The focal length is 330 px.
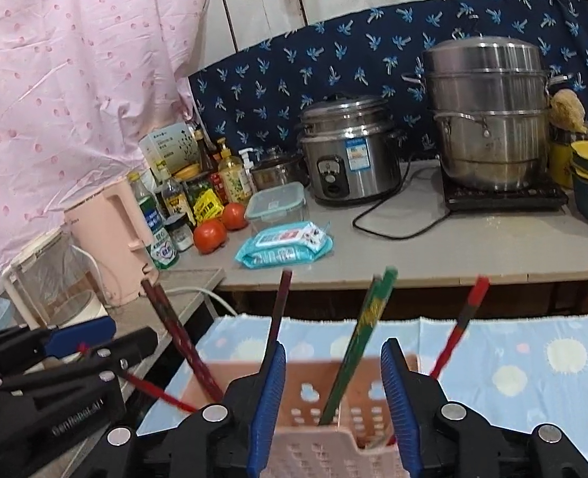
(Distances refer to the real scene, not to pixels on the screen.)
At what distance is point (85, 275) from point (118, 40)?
72.9cm

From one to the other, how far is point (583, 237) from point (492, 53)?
383 mm

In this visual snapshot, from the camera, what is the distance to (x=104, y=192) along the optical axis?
57.6 centimetres

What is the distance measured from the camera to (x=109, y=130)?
2.753 ft

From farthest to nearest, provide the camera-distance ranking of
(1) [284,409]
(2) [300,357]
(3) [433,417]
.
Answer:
(2) [300,357]
(1) [284,409]
(3) [433,417]

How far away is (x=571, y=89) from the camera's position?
604 millimetres

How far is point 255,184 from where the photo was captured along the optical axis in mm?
1056

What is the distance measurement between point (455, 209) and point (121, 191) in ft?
2.209

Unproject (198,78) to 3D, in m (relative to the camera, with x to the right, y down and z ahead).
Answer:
(-0.366, -0.599, 1.090)

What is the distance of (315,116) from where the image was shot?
0.754 meters

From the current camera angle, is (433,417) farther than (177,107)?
No

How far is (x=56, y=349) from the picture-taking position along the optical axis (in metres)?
0.152

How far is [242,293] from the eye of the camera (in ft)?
2.120

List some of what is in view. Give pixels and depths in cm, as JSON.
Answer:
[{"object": "green chopsticks", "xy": [362, 331], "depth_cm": 20.8}, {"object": "basket", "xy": [331, 443], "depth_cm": 18.9}]

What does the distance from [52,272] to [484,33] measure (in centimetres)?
118.8

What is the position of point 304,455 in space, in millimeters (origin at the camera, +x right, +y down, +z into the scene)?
(4, 159, 205)

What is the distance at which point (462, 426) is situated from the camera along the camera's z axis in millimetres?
62

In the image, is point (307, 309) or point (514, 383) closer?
point (514, 383)
